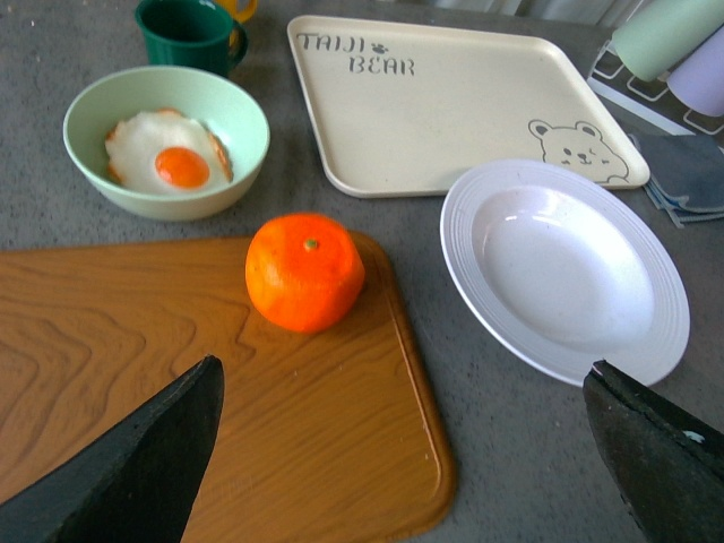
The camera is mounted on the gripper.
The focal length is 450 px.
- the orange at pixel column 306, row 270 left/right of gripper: Left
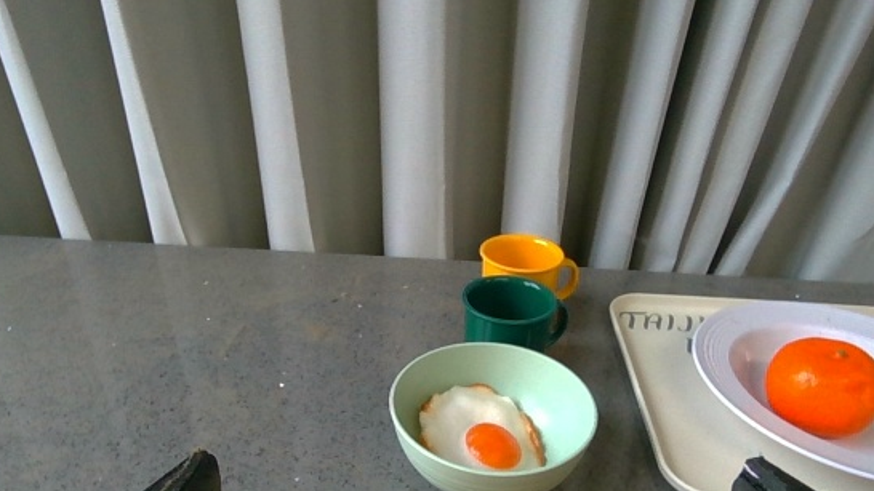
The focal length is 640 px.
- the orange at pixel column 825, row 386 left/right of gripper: Right
